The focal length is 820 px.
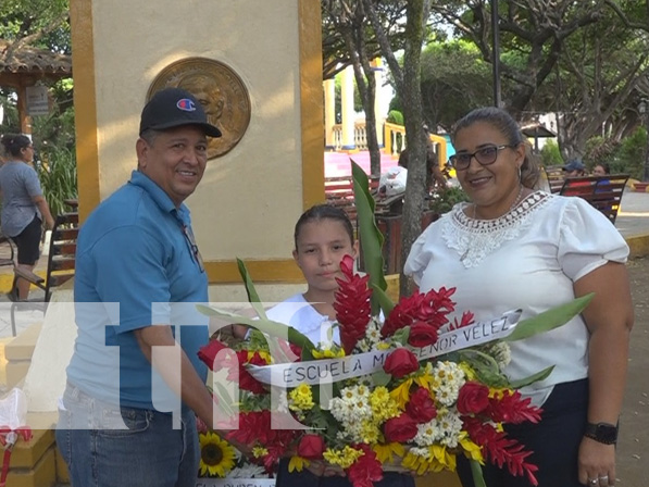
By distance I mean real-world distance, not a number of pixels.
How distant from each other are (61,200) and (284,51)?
11.4m

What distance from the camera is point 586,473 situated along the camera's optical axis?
93.2 inches

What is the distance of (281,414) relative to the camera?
196cm

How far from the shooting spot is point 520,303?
2.35 meters

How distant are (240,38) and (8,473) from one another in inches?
95.2

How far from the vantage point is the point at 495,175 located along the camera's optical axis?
2.44 m

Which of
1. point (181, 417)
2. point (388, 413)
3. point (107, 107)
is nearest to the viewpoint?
point (388, 413)

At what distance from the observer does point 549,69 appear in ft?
46.6

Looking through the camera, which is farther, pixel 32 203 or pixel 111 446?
pixel 32 203

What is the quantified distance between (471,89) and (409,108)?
29430mm

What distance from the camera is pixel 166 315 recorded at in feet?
7.05

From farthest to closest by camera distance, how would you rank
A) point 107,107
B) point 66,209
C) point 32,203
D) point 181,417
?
point 66,209 → point 32,203 → point 107,107 → point 181,417

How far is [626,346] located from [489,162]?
658 mm

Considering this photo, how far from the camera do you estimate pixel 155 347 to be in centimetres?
214

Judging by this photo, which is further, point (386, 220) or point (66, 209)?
point (66, 209)

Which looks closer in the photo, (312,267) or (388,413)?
(388,413)

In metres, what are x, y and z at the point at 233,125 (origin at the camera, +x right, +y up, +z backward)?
(-0.49, 0.63, -4.39)

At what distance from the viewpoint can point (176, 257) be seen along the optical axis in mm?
2240

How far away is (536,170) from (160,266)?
1.24 m

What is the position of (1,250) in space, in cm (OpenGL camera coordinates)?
(-496, -11, -1260)

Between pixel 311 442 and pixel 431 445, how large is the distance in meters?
0.28

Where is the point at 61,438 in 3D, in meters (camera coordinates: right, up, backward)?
(-0.75, -0.56, -2.33)

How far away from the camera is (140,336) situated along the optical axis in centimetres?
214
